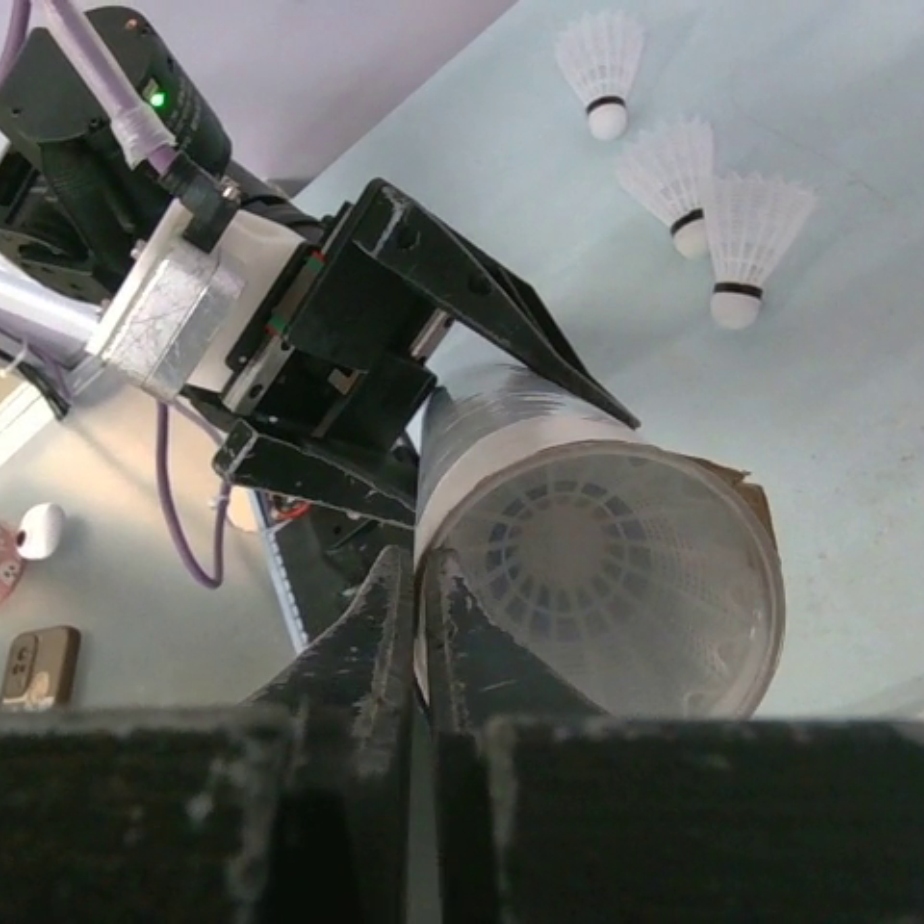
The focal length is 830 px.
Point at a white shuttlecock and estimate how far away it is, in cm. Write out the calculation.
Position in the image: (599, 43)
Edge pixels: (564, 76), (636, 76)
Span in the image = 636 - 564 = 72 px
Actual span ≈ 4.9 cm
Distance from the camera = focal length · actual span / span in the image = 830 · 4.9 / 72 = 56.5 cm
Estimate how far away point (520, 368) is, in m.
0.301
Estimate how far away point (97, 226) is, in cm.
30.4
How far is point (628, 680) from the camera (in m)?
0.162
